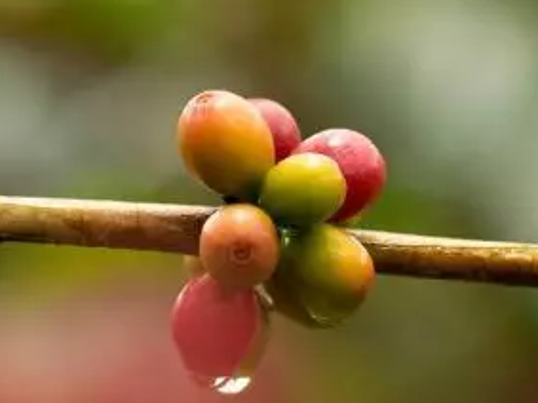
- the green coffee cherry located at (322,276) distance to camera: 12 inches
